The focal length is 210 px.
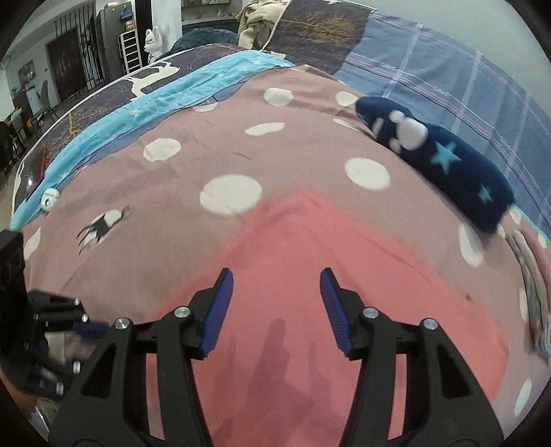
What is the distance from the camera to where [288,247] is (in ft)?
0.644

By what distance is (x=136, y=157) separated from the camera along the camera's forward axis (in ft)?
0.979

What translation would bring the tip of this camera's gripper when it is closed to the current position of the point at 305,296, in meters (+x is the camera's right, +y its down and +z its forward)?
(0.024, 0.030, 0.041)

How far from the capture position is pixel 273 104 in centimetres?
45.9

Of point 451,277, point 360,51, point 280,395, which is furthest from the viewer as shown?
point 360,51

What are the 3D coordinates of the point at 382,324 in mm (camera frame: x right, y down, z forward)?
(40, 40, 65)

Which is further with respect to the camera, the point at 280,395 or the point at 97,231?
the point at 97,231

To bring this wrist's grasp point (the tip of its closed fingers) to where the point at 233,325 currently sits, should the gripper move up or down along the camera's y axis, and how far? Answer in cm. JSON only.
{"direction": "down", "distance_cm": 5.0}

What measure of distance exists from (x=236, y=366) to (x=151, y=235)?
0.158m

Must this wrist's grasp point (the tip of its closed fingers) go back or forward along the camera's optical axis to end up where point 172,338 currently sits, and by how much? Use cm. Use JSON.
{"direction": "back", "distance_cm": 7.2}

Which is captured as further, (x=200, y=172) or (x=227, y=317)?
(x=200, y=172)

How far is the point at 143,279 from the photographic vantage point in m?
0.170

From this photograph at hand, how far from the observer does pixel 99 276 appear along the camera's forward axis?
165 mm

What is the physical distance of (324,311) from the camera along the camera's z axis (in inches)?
6.38

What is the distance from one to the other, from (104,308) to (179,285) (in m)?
0.092

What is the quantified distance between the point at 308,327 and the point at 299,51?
110.6cm

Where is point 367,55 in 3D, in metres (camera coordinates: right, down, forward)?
(0.403, -0.713, 0.658)

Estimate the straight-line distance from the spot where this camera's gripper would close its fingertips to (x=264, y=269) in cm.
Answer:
5.5

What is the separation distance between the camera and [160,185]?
25.3cm

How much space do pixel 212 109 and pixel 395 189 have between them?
0.403 m

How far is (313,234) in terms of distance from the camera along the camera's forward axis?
20.8 cm

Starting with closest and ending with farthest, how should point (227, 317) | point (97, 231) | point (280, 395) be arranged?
point (280, 395), point (227, 317), point (97, 231)

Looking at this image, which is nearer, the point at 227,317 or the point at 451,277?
the point at 227,317

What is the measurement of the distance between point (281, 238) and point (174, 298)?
0.375 feet

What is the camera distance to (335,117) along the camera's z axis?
42.2 cm

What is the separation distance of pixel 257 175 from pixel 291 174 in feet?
0.142

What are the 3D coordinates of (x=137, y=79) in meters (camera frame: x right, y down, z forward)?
(-0.444, -0.444, 0.461)
